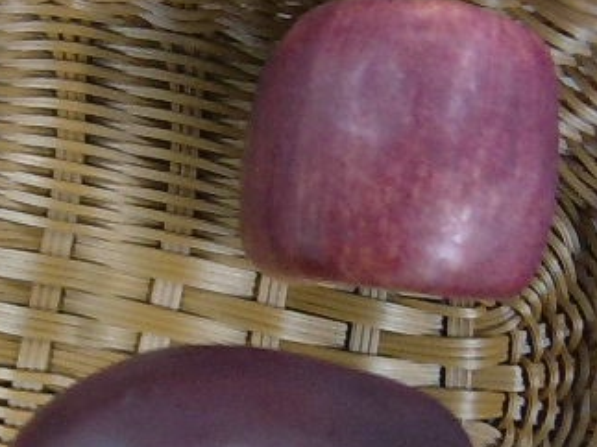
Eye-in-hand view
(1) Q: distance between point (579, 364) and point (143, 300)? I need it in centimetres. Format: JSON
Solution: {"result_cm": 13.7}
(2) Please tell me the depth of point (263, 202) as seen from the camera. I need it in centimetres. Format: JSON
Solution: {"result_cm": 19.9}
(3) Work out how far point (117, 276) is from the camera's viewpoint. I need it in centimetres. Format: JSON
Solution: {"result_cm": 24.3}
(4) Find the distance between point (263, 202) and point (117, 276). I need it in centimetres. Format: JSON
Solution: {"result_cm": 6.5}
